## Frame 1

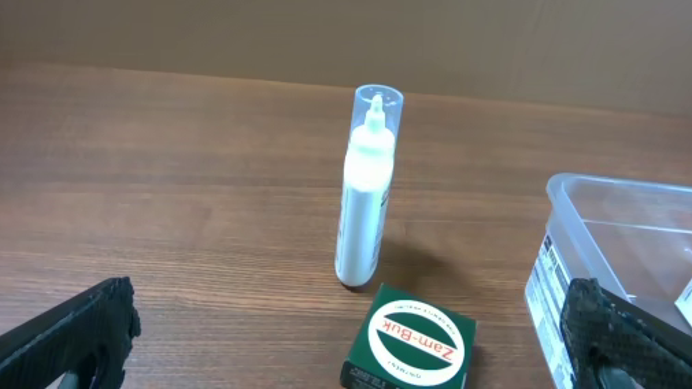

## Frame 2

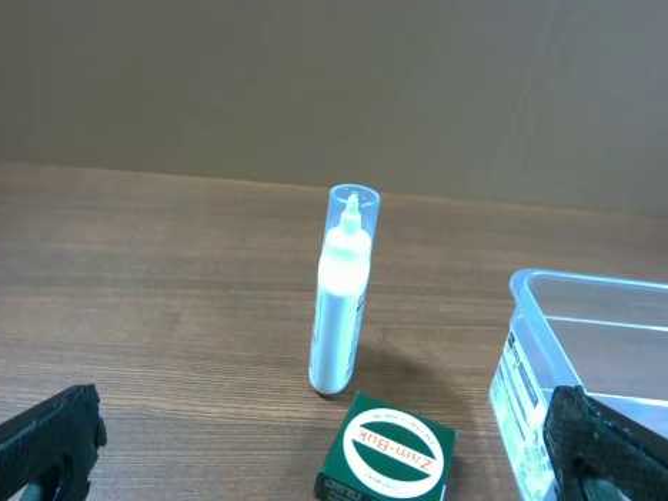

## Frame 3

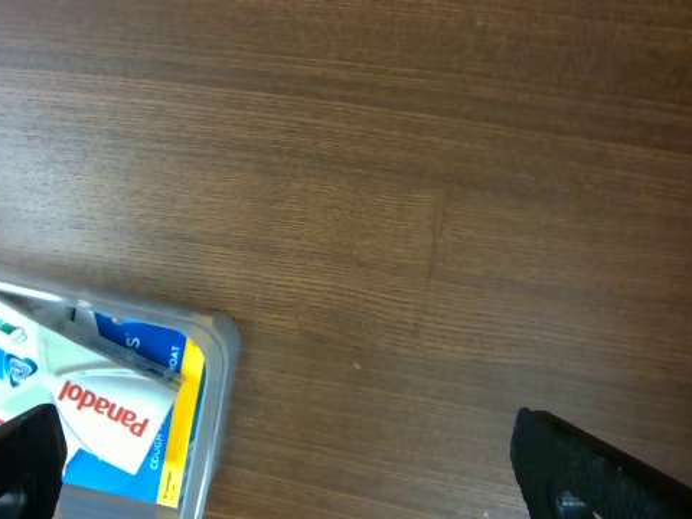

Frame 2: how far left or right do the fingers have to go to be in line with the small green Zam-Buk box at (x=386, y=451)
right 3.4 cm

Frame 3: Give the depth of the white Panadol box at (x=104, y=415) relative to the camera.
approx. 23.5 cm

